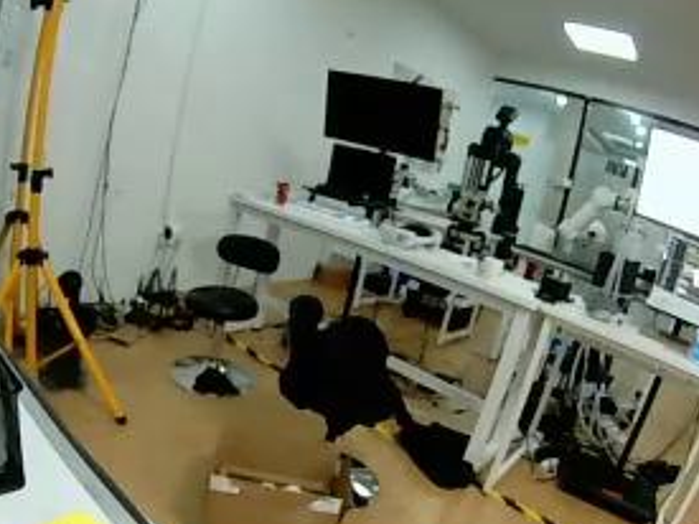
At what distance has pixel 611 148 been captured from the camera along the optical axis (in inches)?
199.51

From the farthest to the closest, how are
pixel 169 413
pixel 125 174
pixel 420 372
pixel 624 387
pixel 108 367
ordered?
pixel 624 387, pixel 125 174, pixel 420 372, pixel 108 367, pixel 169 413

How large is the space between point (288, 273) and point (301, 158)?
846 mm

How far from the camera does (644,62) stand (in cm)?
415.3

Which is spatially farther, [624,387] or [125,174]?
[624,387]

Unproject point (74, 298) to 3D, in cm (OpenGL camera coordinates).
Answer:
(-112.2, -12.8, -199.3)

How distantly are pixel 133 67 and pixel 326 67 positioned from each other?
59.82 inches

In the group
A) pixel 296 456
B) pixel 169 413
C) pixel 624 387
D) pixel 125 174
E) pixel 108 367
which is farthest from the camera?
pixel 624 387

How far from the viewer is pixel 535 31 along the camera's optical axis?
4.50 metres

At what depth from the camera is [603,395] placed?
263.6cm

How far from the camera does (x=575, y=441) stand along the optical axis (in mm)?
2348

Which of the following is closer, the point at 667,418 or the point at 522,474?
the point at 522,474

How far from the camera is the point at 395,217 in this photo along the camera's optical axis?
255.9 cm

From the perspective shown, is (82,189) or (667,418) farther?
(667,418)

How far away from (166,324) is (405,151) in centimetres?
150.3

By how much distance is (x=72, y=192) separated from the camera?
7.981ft

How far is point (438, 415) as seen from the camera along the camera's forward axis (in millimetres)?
2342

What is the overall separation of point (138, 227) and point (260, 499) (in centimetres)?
201.1

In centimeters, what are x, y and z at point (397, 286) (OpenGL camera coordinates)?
(37.5, -18.4, -415.8)

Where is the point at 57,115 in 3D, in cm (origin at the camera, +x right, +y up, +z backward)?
(-139.3, 75.3, -226.7)

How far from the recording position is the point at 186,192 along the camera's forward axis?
3018 millimetres

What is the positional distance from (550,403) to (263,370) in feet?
4.88

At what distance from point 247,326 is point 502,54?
4346mm
